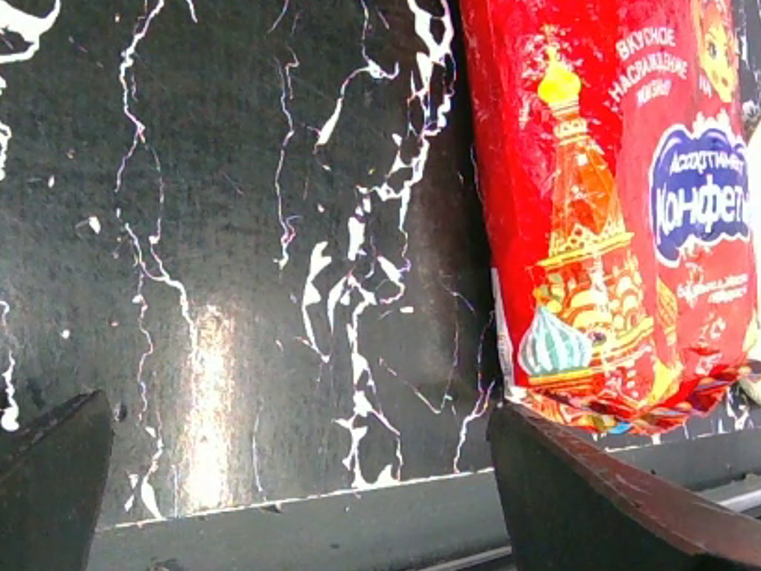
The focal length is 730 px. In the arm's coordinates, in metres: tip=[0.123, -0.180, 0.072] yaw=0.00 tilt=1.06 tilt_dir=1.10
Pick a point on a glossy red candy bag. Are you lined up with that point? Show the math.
Glossy red candy bag: at (598, 19)
Going straight down, the gripper lands at: (151, 399)
Error right in the picture ≈ 0.151 m
Error up in the picture ≈ 0.135 m
Picture right, in the arm's axes = (cos(yaw), sin(yaw)) = (cos(0.00), sin(0.00)) = (1.000, 0.000)
Picture up, in the arm's axes = (-sin(yaw), cos(yaw)) = (0.000, 1.000)
Move = error right · picture right + error up · picture up = 0.151 · (1.000, 0.000) + 0.135 · (0.000, 1.000) = (0.151, 0.135) m
Goal = tip + move = (0.123, -0.180) + (0.151, 0.135) = (0.274, -0.045) m
Distance to move = √(0.151² + 0.135²) = 0.203 m
Lined up (within 0.02 m)? 0.203 ≥ 0.02, so no
